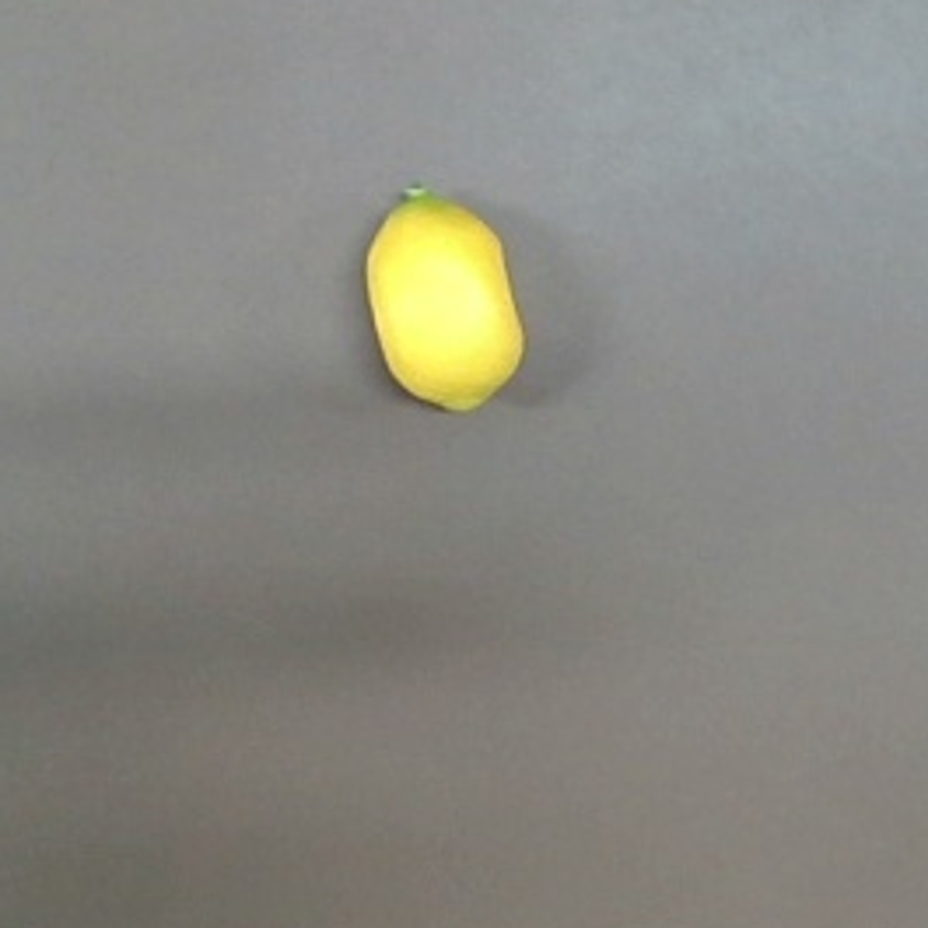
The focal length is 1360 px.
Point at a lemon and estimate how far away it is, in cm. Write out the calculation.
Pixel: (453, 334)
Endpoints: (415, 191), (469, 409)
Size in the image = sqrt((469 - 415)^2 + (409 - 191)^2) = 225 px
Physical size ≈ 9.0 cm
Depth = focal length * physical size / size in the image = 1360 * 9.0 / 225 = 54.4 cm
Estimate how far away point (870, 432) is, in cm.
59.7
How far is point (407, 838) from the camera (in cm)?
63.9
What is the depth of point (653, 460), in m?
0.600
